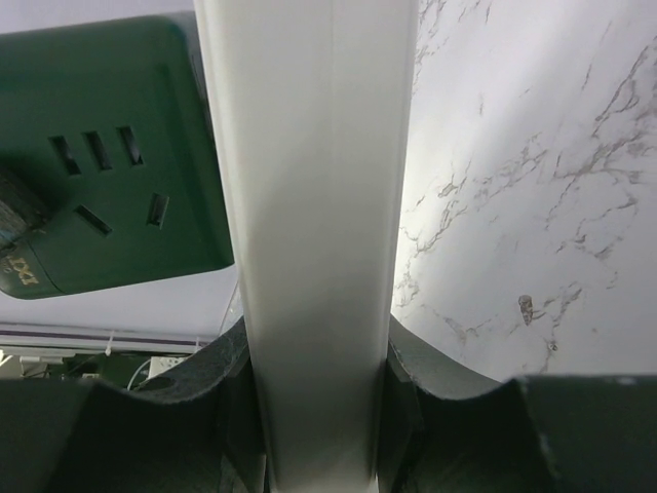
### Give me the depth of the surface at column 113, row 36. In cm, please.
Roughly 7.1 cm.

### am i right that the surface at column 484, row 288 is further from camera than the surface at column 301, row 417
yes

### Out of the surface at column 272, row 211 and the surface at column 585, row 51, which one is the farther away?
My answer is the surface at column 585, row 51.

### Which is further off, the surface at column 466, row 206 or the surface at column 526, row 121?
The surface at column 466, row 206, by depth.

### what is distance between the surface at column 301, row 417 and the surface at column 113, row 36
In cm, please.
That's roughly 8.6 cm.

### how far is the surface at column 526, row 121 from the surface at column 466, row 206 in real life
In cm, please.
My estimate is 4.2 cm.

